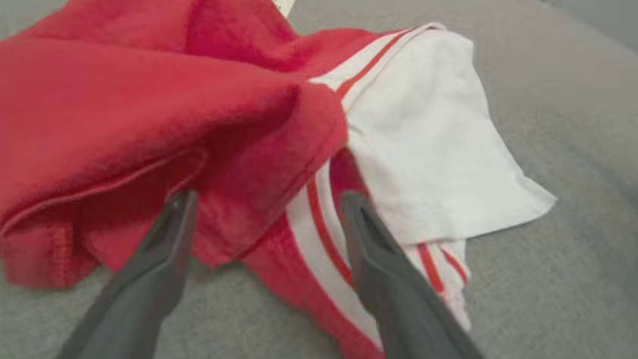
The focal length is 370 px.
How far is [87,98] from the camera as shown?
0.112 m

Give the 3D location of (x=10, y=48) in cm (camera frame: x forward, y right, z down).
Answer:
(12.8, -11.9, -5.1)

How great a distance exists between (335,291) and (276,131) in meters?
0.051

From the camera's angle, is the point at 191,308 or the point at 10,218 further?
the point at 191,308

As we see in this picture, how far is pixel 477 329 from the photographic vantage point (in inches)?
6.12

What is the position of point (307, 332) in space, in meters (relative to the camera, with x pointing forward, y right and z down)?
(0.135, -0.005, 0.055)

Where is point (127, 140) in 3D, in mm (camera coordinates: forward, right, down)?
(96, -52, -11)

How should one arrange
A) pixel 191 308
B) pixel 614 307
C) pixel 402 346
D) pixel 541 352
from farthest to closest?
1. pixel 614 307
2. pixel 541 352
3. pixel 191 308
4. pixel 402 346

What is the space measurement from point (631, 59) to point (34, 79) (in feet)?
1.971

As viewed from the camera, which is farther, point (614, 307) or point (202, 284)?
point (614, 307)

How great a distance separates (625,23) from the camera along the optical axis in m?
0.841

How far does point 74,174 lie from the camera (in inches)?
3.74

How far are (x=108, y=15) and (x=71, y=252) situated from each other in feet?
0.309

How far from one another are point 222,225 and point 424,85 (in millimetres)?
123

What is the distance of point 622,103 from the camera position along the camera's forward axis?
1.161ft

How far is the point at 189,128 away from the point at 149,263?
1.55 inches

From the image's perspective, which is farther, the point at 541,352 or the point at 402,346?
the point at 541,352

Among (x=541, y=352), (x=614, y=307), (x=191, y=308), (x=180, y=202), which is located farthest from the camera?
(x=614, y=307)

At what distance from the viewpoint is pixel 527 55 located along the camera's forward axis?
1.227ft

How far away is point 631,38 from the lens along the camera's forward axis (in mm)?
841

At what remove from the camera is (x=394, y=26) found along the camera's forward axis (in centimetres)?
33.5

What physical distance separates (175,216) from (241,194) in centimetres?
2.7

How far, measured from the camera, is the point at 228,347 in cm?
12.3
